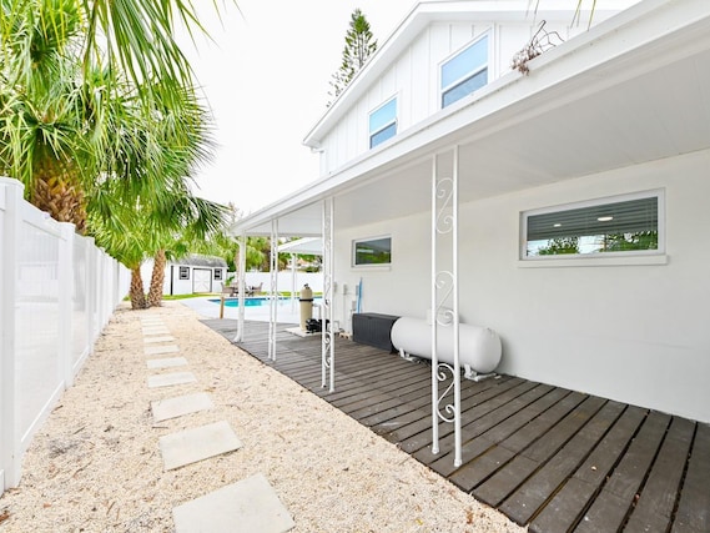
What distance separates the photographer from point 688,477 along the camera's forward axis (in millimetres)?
2278

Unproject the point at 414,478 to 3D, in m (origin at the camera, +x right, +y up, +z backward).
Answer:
(0.42, -1.48, -2.31)

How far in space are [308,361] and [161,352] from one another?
2753 millimetres

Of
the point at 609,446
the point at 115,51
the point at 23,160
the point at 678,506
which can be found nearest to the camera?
the point at 115,51

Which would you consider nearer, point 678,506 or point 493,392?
point 678,506

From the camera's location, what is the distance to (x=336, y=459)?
2545 millimetres

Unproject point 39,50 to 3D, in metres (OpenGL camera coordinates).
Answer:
(-2.86, 1.96, -3.04)

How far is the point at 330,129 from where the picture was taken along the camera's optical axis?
963 cm

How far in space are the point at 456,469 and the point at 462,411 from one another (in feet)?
3.61

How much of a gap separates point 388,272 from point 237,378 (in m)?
3.53

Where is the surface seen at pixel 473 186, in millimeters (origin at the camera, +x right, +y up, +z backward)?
(1553, 1044, -4303)

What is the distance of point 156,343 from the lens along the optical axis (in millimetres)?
6701

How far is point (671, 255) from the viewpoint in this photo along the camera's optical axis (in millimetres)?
3317

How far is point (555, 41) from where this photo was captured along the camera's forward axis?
4.76m

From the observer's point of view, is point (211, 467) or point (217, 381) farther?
point (217, 381)

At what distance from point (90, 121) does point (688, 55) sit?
4.98m

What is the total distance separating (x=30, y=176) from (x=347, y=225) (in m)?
5.26

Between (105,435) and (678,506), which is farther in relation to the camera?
(105,435)

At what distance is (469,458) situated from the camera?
8.35 ft

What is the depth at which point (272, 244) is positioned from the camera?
241 inches

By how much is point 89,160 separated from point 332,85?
11.6m

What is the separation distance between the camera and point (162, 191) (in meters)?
4.80

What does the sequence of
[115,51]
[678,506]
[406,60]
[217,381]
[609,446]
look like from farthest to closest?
[406,60] → [217,381] → [609,446] → [678,506] → [115,51]
